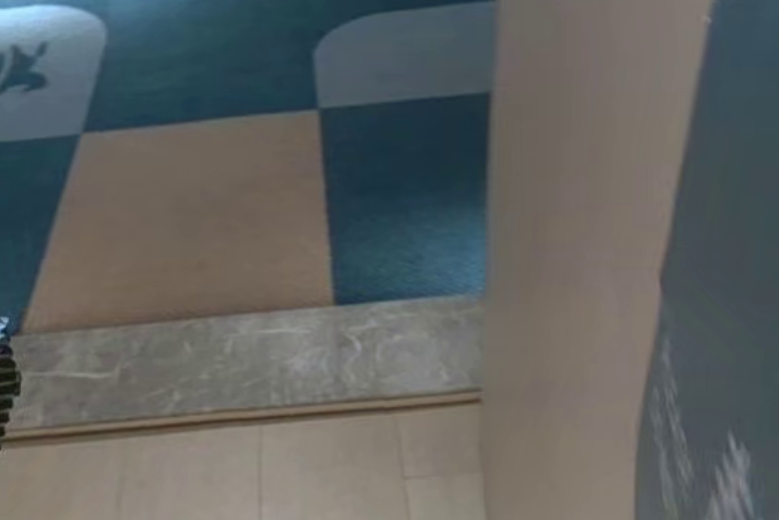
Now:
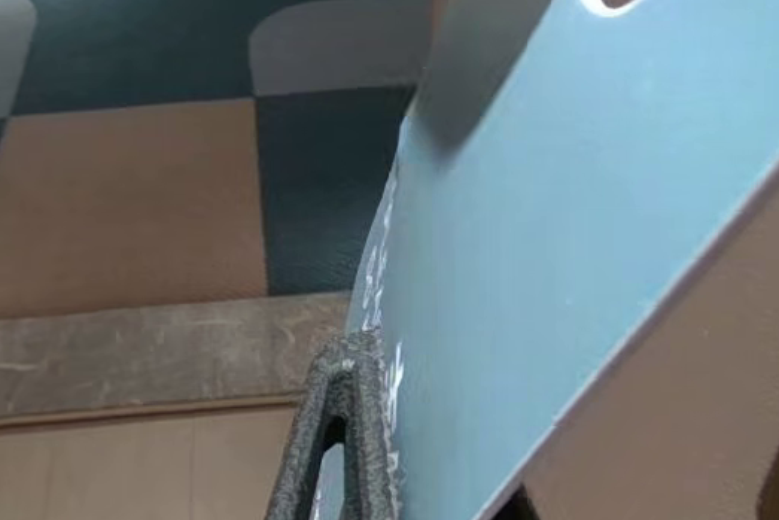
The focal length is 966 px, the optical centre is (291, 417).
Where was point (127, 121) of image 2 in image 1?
[195, 135]
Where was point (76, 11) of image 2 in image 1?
[145, 29]
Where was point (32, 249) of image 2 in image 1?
[103, 262]
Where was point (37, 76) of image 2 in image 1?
[108, 94]
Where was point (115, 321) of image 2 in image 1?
[184, 330]
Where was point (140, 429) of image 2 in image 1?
[209, 436]
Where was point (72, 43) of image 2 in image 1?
[141, 61]
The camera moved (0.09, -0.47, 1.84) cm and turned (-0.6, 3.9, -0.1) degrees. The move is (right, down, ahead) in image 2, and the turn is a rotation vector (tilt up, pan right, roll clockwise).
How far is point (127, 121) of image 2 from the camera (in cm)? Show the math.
In image 1: (195, 135)
Lens distortion: small
Corrected for the turn = (195, 135) rotated by (0.6, -3.9, 0.1) degrees = (128, 121)
Shift in x = 128 - 127 = 1 px, too small to triangulate
Depth by eye ≈ 207.0 cm
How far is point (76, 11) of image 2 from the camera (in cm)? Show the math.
In image 1: (145, 29)
Lens distortion: small
Corrected for the turn = (145, 29) rotated by (0.6, -3.9, 0.1) degrees = (77, 12)
Shift in x = 77 - 76 = 1 px, too small to triangulate
Depth by eye ≈ 250.4 cm
